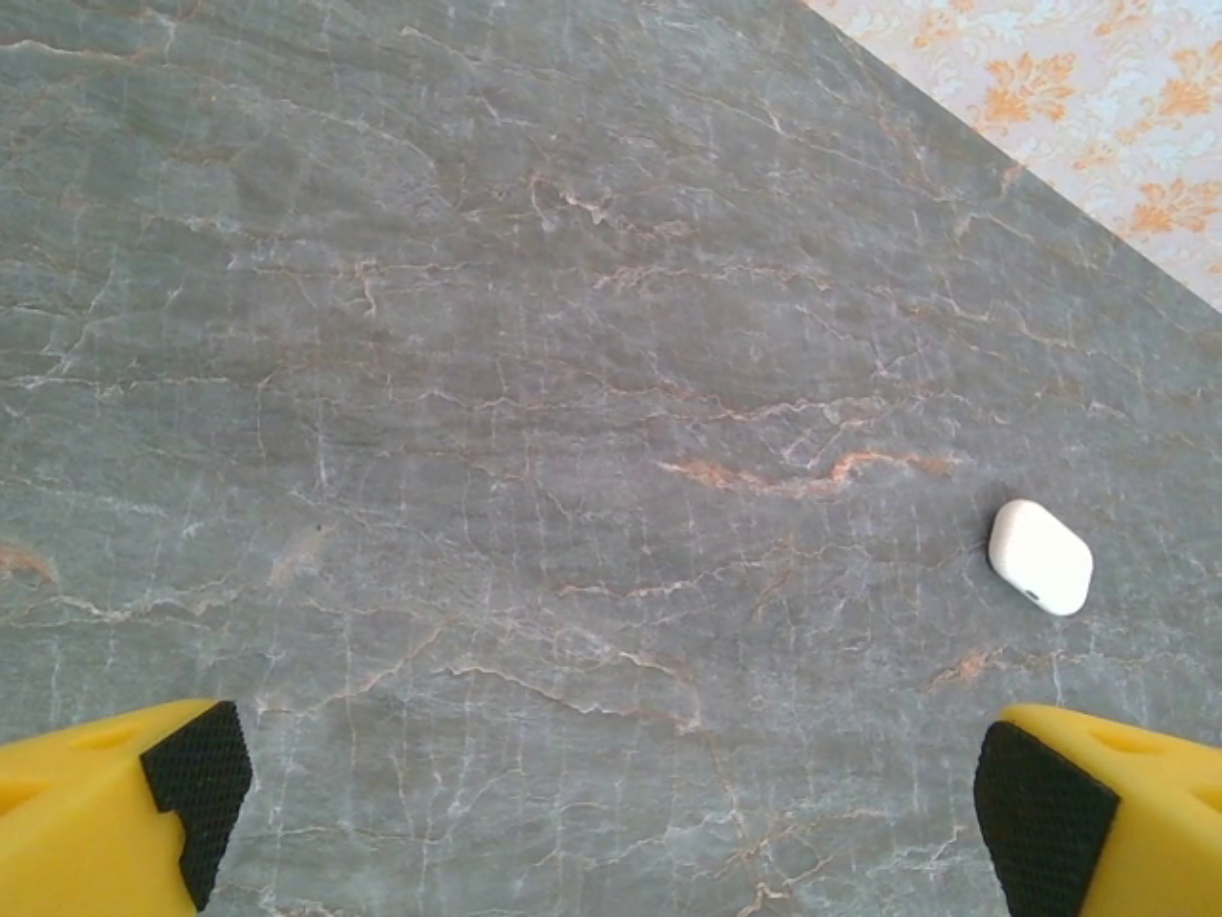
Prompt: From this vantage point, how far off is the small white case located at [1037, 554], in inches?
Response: Roughly 14.5 in from the viewpoint.

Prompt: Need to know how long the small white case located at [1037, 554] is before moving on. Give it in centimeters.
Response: I'd put the small white case located at [1037, 554] at 6.0 cm.

